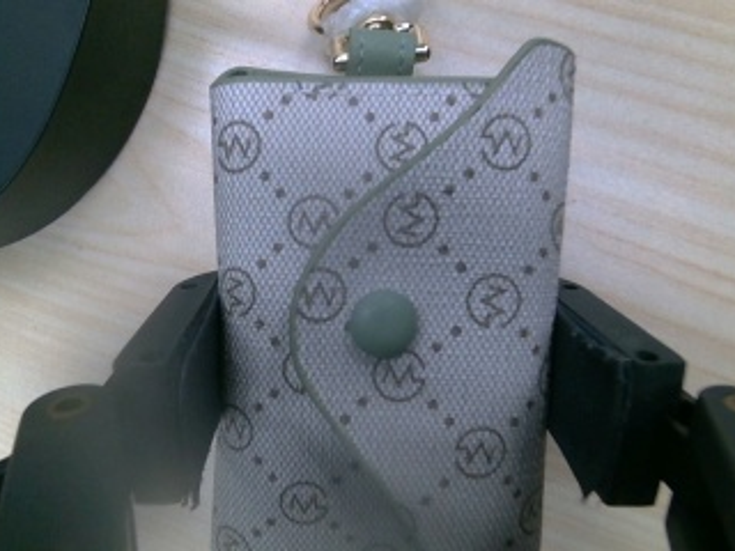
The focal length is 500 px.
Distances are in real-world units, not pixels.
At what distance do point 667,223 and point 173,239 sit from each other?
4.93 inches

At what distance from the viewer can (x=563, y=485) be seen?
5.26 inches

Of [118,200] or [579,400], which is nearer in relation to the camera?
[579,400]

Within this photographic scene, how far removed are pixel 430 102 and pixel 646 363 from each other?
1.84 inches

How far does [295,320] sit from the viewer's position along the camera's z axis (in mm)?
79

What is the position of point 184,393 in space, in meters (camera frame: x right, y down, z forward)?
(-0.026, 0.017, 0.069)

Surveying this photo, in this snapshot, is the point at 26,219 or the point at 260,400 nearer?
the point at 260,400

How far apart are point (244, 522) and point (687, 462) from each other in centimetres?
6.8

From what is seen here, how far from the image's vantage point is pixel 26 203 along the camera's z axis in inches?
4.48

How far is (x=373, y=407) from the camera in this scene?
0.265 feet

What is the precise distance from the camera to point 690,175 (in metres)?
0.12

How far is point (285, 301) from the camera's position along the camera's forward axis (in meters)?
0.08

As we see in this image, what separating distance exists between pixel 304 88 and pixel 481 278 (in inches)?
1.56

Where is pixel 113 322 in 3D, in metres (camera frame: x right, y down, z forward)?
(-0.072, 0.013, 0.136)

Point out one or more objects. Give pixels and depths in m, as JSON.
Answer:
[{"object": "grey patterned key pouch", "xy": [393, 299], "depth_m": 0.078}]

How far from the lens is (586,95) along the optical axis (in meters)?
0.12

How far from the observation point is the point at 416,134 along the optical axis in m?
0.08

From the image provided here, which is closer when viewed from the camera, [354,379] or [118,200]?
[354,379]
